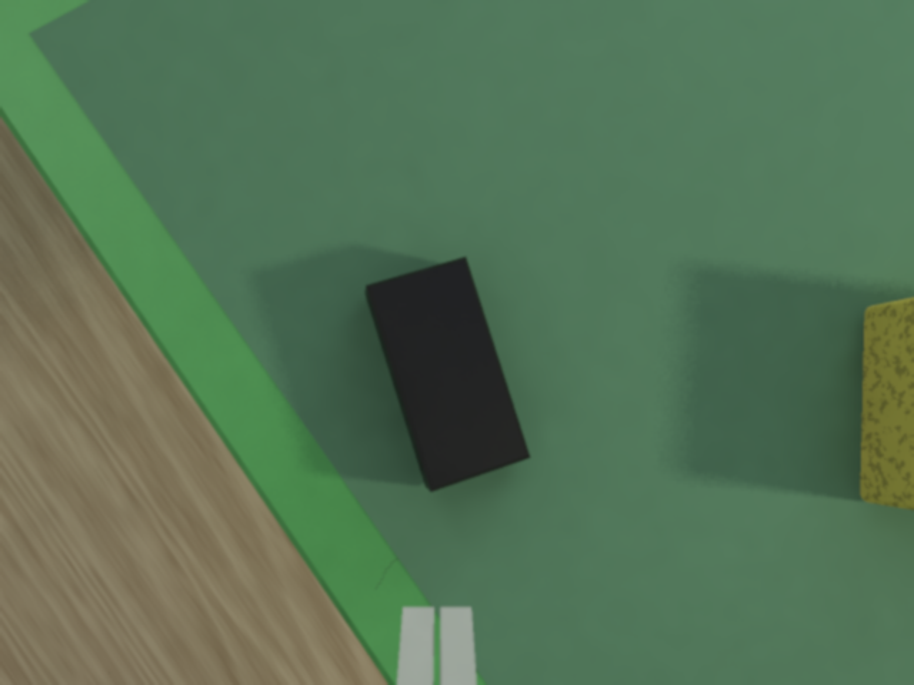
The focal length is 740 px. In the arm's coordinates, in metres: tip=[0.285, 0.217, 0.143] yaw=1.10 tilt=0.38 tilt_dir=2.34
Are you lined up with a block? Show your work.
Block: at (446, 373)
Going straight down, the gripper lands at: (390, 535)
Error right in the image: about 0.014 m
Error up in the image: about 0.049 m
Image right, in the arm's axes = (cos(yaw), sin(yaw)) = (cos(1.10), sin(1.10)) = (0.454, 0.891)
Image up, in the arm's axes = (-sin(yaw), cos(yaw)) = (-0.891, 0.454)
Move = error right * image right + error up * image up = 0.014 * (0.454, 0.891) + 0.049 * (-0.891, 0.454) = (-0.037, 0.035) m
New position = tip + move = (0.285, 0.217) + (-0.037, 0.035) = (0.248, 0.252) m
Length of the move = sqrt((-0.037)^2 + 0.035^2) = 0.051 m
Lined up (within 0.02 m)? 0.051 >= 0.02, so no
